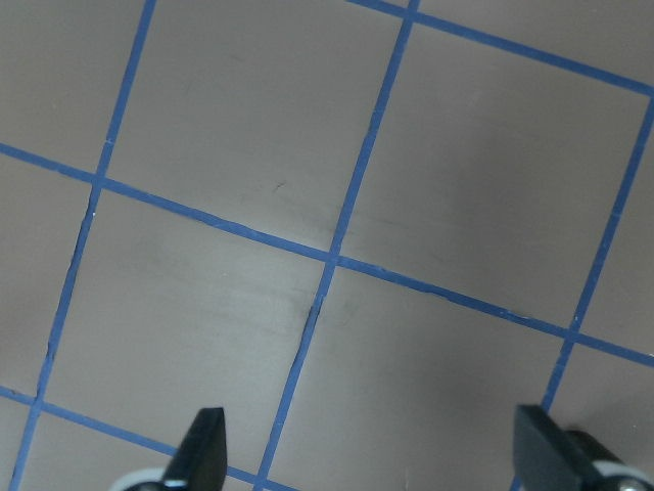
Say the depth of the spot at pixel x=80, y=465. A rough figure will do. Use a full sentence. The spot at pixel x=80, y=465 appears at a camera distance of 485 mm.
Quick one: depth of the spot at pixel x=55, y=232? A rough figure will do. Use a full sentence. The picture puts the spot at pixel x=55, y=232 at a depth of 470 mm.
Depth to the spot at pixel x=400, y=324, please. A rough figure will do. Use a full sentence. The estimated depth of the spot at pixel x=400, y=324 from the camera is 460 mm.
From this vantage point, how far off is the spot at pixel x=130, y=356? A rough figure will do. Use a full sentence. The spot at pixel x=130, y=356 appears at a camera distance of 475 mm.
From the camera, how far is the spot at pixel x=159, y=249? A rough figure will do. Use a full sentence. From where the picture was taken, the spot at pixel x=159, y=249 is about 466 mm away.
